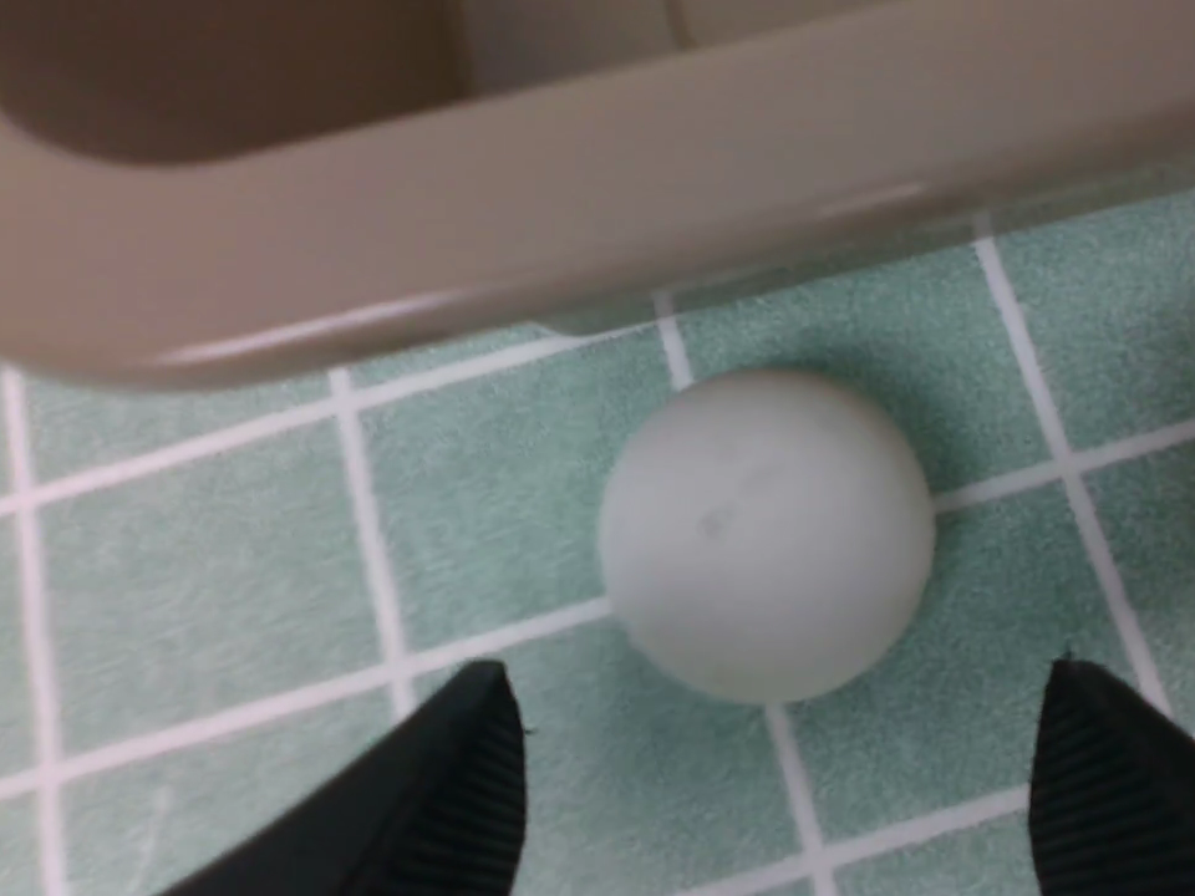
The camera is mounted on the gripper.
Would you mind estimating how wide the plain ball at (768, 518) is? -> About 38 millimetres.
